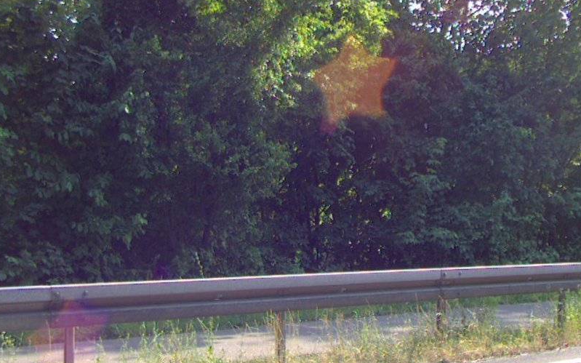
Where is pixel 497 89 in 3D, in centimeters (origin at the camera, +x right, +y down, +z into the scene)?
(397, -170, 1411)

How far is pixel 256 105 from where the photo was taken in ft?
36.2

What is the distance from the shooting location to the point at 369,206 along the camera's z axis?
55.0 ft

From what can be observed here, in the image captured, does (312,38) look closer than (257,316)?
No

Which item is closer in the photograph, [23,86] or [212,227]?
[23,86]

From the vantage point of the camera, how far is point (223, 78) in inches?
389

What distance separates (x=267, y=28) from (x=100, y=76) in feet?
8.10

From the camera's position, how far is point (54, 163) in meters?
10.2

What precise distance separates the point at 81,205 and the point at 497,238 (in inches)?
306

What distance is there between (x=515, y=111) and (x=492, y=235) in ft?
8.21

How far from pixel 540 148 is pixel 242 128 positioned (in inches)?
274

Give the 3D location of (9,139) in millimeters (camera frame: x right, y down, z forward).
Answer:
(-3212, -463, 7984)

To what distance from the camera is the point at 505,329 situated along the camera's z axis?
7904mm

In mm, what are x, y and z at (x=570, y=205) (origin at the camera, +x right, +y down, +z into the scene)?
(5330, 450, 14095)

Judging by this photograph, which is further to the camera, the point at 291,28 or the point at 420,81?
the point at 420,81

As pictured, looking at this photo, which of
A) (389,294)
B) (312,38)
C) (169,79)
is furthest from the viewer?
(312,38)

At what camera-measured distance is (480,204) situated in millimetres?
13524

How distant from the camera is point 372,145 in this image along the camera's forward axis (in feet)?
48.6

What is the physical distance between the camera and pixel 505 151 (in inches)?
532

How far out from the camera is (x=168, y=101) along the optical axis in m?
9.96

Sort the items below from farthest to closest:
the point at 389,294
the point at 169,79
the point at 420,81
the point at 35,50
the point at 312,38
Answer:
the point at 420,81
the point at 312,38
the point at 169,79
the point at 35,50
the point at 389,294

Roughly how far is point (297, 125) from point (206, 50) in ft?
13.1

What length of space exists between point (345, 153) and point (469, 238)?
314 cm
